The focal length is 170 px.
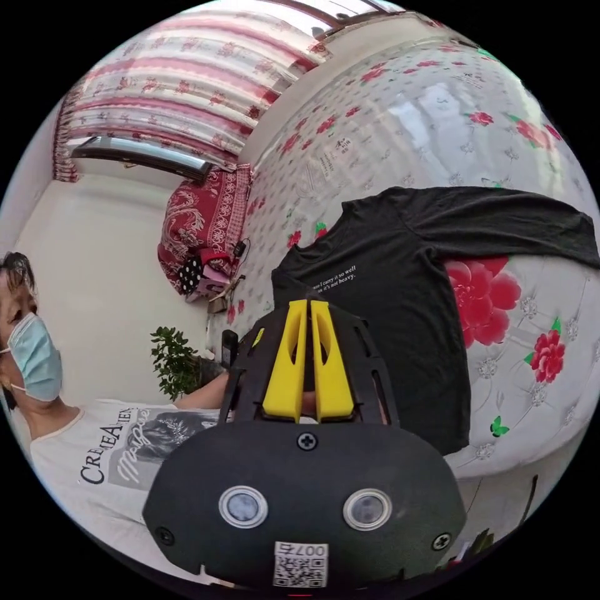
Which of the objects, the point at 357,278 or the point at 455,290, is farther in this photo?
the point at 357,278

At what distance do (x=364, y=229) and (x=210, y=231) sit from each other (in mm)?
1160

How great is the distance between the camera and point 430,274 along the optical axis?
0.280 meters

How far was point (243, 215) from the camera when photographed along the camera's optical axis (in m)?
1.332

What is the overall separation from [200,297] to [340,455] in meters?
1.737

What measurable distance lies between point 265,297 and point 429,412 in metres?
0.714

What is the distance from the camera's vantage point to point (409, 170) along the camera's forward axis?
1.075ft

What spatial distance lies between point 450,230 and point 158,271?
1962mm

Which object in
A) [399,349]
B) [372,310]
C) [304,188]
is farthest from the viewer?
[304,188]

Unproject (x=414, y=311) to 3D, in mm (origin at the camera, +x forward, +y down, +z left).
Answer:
(301, 8, -222)

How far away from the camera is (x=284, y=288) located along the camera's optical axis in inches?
25.83

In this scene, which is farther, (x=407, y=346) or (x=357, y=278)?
(x=357, y=278)

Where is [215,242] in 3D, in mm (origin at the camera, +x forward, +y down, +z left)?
(1132, -471, 623)

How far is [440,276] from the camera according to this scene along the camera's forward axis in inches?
10.31

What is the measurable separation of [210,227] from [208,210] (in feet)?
0.605

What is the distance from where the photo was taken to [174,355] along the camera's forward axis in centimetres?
90.8

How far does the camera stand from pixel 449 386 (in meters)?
0.221

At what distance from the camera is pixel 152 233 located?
128.9cm

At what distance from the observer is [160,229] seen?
1.345m

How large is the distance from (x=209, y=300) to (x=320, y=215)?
1179mm

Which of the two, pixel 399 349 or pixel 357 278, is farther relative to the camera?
pixel 357 278

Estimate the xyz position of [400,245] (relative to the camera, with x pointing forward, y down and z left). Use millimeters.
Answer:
(339, -136, -221)

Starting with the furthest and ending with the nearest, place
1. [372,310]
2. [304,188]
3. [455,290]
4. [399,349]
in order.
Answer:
[304,188] > [372,310] > [399,349] > [455,290]
